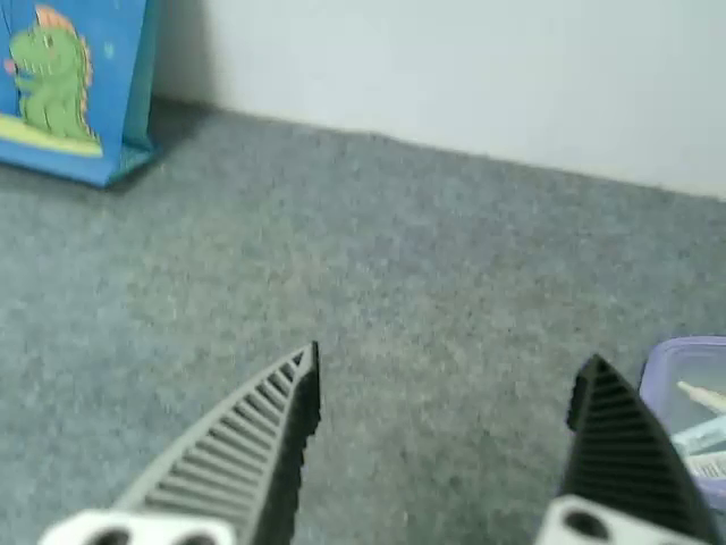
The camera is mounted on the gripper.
* **depth reading for point [479, 32]:** 42.3 centimeters.
* **point [528, 469] range from camera:** 29.2 centimeters.
* **distance from camera to point [247, 193]:** 43.6 centimeters.
* **point [623, 521] depth:** 7.2 centimeters.
* **camera range to point [366, 443]:** 29.5 centimeters.
* **point [222, 144] distance from lens:** 48.1 centimeters.
